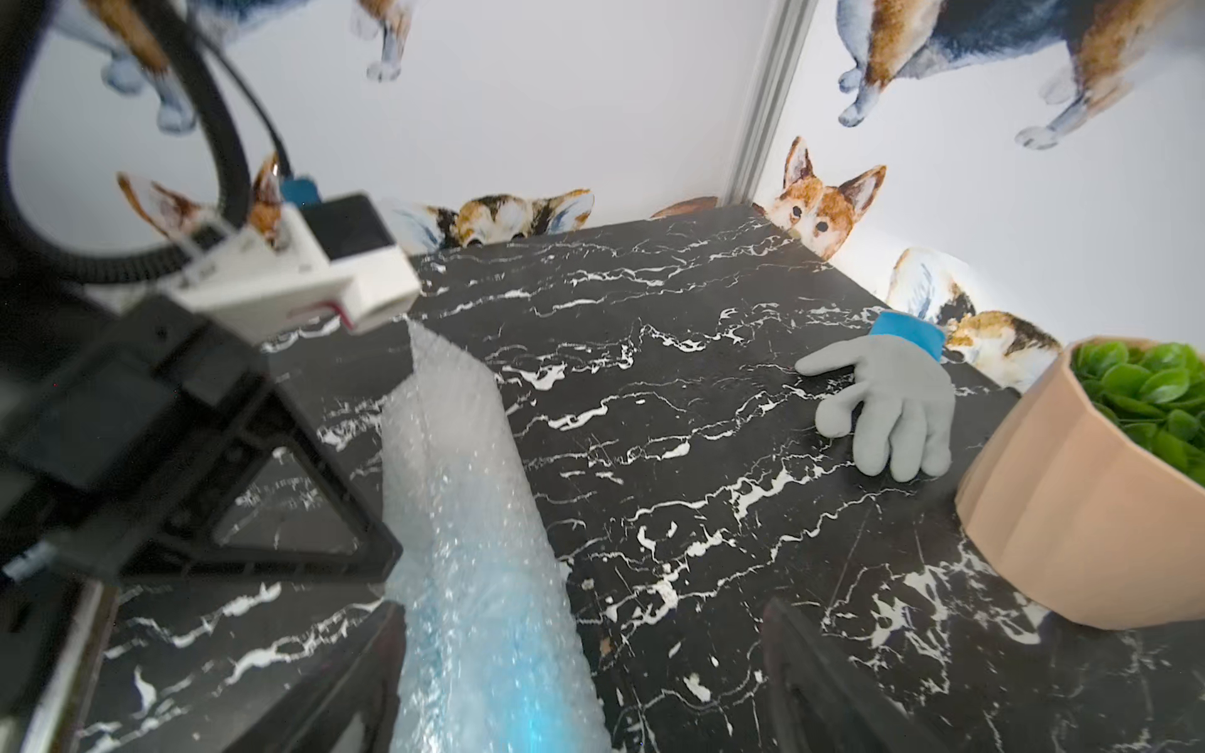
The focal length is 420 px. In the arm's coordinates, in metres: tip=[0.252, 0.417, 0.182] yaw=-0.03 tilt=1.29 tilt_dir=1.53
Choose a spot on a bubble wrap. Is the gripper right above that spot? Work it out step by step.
Bubble wrap: at (496, 688)
Spot straight below the gripper: (575, 732)
Offset right in the picture ~ -0.033 m
Offset up in the picture ~ 0.012 m
Picture right, in the arm's axes = (cos(yaw), sin(yaw)) = (cos(-0.03), sin(-0.03)) = (1.000, -0.030)
Picture up, in the arm's axes = (-sin(yaw), cos(yaw)) = (0.030, 1.000)
Move = offset right * picture right + offset up * picture up = -0.033 * (1.000, -0.030) + 0.012 * (0.030, 1.000) = (-0.033, 0.013) m
Target = tip + move = (0.252, 0.417) + (-0.033, 0.013) = (0.219, 0.430) m
Distance to move = sqrt((-0.033)**2 + 0.013**2) = 0.035 m
Lined up (within 0.02 m)? 0.035 >= 0.02, so no
